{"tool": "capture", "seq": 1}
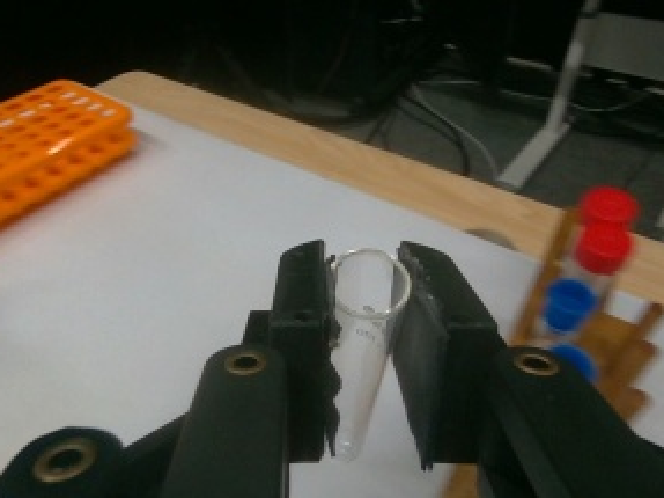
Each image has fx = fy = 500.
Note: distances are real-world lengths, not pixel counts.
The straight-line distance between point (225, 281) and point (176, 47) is one hundred thirty-nine centimetres.
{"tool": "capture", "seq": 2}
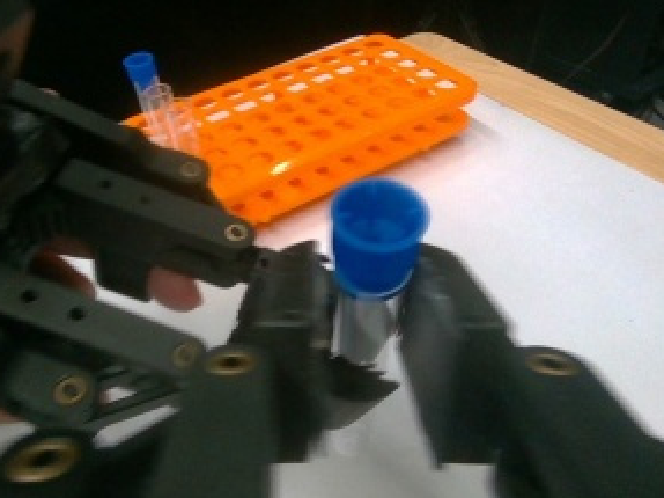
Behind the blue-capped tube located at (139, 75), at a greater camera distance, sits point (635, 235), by four centimetres.
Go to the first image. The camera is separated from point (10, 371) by thirty-one centimetres.
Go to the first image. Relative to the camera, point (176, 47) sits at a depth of one hundred fifty-three centimetres.
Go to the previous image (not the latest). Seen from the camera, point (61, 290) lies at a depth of thirty-six centimetres.
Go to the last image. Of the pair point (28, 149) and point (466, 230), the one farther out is point (466, 230).
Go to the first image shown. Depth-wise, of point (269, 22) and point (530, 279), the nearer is point (530, 279).
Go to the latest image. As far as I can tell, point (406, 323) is nine centimetres from the camera.
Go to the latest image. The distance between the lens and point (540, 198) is thirty-five centimetres.
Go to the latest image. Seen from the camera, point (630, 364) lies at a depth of twenty-six centimetres.
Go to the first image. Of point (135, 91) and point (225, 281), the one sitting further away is point (135, 91).
